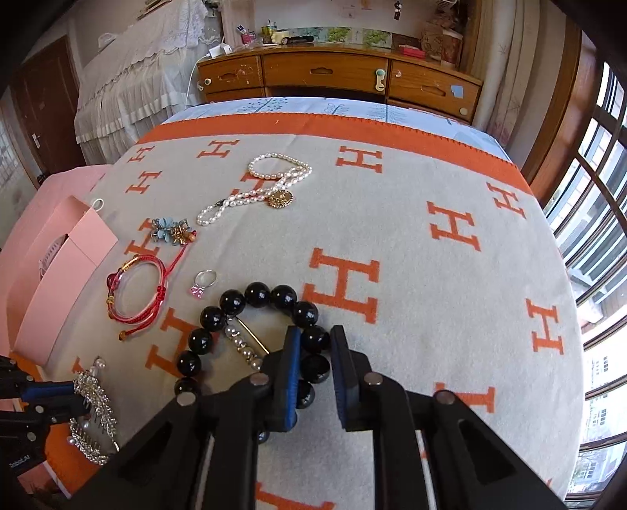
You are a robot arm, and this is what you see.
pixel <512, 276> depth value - 14.6 centimetres.
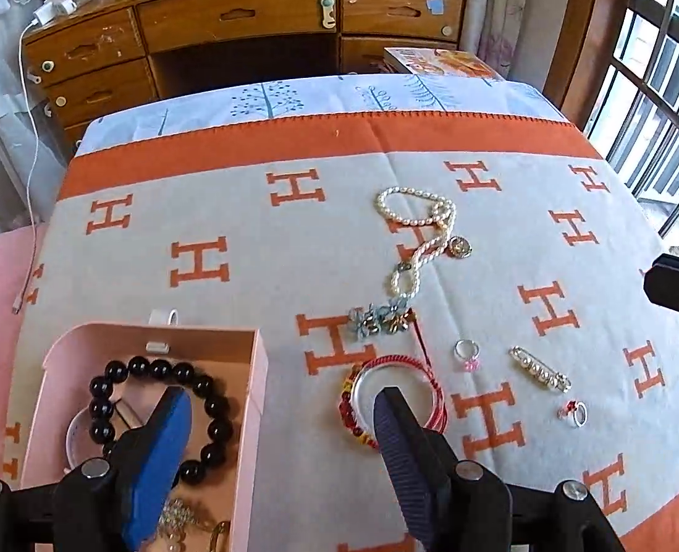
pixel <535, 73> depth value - 81.1 centimetres.
